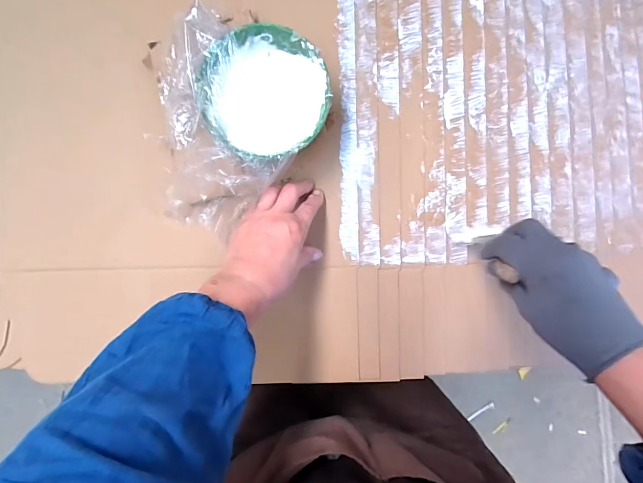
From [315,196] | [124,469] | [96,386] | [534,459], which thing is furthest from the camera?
[534,459]

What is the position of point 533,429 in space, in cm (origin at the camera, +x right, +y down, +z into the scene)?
(73.2, 64.7, 136.1)

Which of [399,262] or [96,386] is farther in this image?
[399,262]

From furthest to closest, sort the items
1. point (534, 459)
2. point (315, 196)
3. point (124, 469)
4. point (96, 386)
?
point (534, 459)
point (315, 196)
point (96, 386)
point (124, 469)

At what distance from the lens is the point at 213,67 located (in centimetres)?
39.1

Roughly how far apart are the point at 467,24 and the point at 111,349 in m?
0.524

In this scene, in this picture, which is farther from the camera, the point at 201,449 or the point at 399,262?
the point at 399,262

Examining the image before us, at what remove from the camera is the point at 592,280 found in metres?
0.319

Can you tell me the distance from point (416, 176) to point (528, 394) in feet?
3.982

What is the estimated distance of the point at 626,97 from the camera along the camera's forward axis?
52.4 cm

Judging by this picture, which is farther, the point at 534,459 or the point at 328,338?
the point at 534,459

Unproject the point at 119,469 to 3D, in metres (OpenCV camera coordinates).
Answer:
(-0.119, 0.135, 0.233)

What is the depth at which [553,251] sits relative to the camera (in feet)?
1.101

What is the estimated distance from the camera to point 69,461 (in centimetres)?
22.6

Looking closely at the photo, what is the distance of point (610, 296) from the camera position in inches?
12.30

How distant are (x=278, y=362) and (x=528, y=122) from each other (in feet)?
1.405

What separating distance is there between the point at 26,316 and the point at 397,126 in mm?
507

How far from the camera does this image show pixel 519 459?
1373mm

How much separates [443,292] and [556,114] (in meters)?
0.272

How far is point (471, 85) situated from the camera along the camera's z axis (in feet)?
1.601

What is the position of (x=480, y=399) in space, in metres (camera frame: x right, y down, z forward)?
(0.545, 0.543, 1.355)

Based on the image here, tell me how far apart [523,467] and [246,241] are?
4.845 feet

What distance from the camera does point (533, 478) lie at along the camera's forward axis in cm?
137.2
